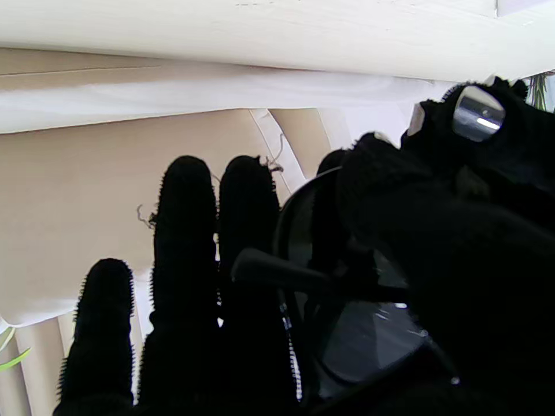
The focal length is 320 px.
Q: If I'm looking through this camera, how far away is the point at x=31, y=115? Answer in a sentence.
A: The point at x=31, y=115 is at a depth of 0.342 m.
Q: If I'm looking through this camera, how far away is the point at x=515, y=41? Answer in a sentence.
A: The point at x=515, y=41 is at a depth of 0.505 m.
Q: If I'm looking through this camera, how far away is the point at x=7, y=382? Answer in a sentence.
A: The point at x=7, y=382 is at a depth of 0.319 m.
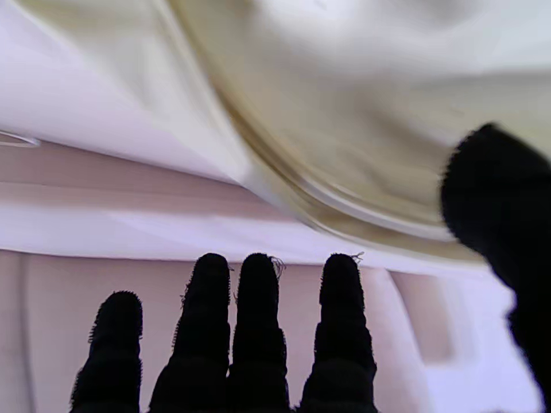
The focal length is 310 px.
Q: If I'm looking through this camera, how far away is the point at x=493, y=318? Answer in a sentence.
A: The point at x=493, y=318 is at a depth of 0.506 m.
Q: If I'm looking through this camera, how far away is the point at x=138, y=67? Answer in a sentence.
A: The point at x=138, y=67 is at a depth of 0.154 m.
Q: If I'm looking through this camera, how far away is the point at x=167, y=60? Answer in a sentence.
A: The point at x=167, y=60 is at a depth of 0.146 m.
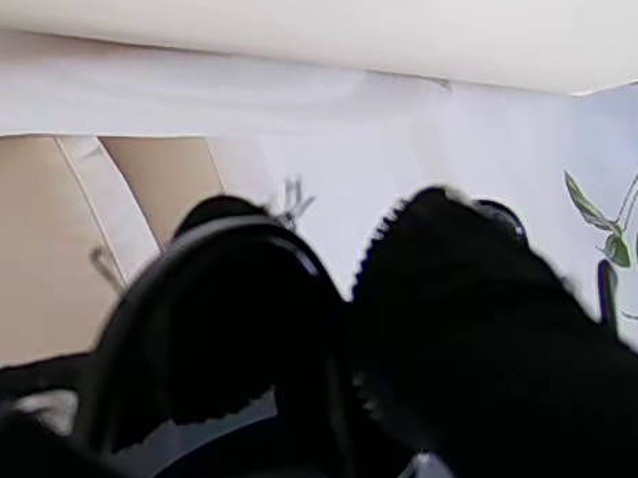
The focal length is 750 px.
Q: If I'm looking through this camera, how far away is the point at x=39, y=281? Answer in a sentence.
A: The point at x=39, y=281 is at a depth of 0.436 m.
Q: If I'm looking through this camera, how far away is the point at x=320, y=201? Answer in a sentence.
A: The point at x=320, y=201 is at a depth of 0.633 m.
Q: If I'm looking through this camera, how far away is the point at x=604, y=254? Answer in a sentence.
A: The point at x=604, y=254 is at a depth of 0.921 m.
